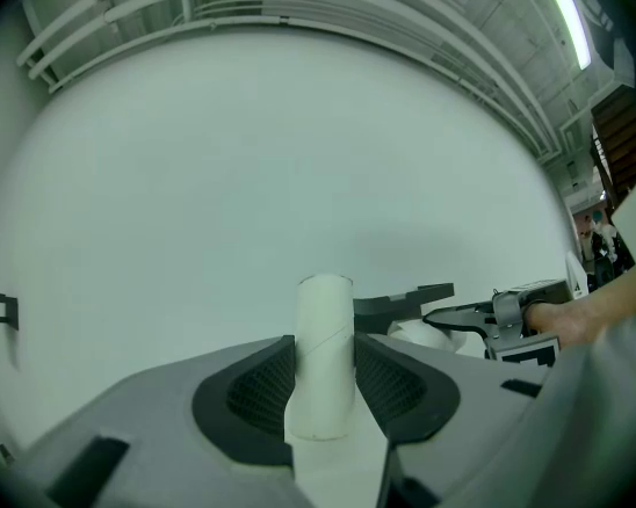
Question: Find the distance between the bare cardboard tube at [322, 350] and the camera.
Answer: Estimated at 4.2 inches.

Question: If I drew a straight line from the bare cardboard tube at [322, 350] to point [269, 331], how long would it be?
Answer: Roughly 7.0 inches in a straight line.

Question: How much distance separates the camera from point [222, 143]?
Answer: I'd say 12.3 inches.

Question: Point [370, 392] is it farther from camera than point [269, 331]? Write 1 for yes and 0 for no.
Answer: 0

